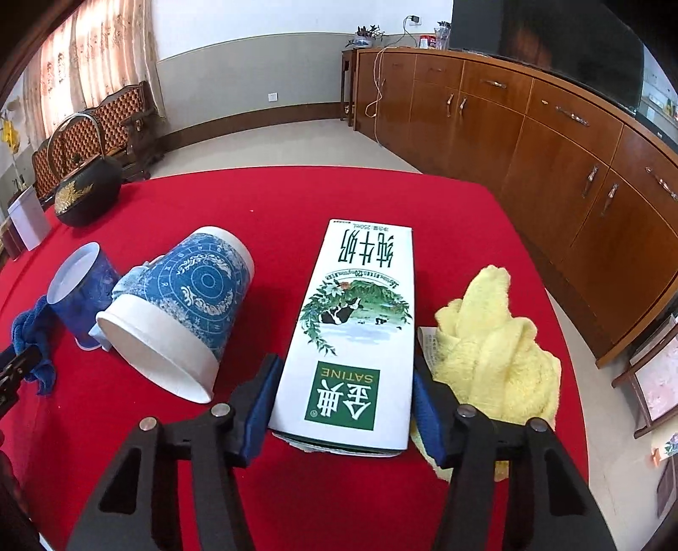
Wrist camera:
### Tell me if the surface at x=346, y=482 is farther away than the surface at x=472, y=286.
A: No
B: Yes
A: No

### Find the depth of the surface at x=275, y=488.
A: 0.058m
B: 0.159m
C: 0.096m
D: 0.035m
C: 0.096m

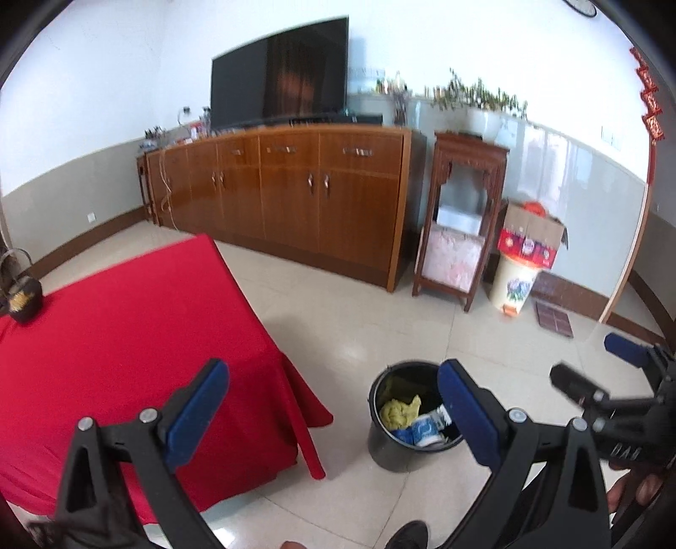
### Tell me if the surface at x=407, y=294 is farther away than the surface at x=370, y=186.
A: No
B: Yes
B: Yes

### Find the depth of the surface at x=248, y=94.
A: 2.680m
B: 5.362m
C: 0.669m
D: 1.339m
D: 1.339m

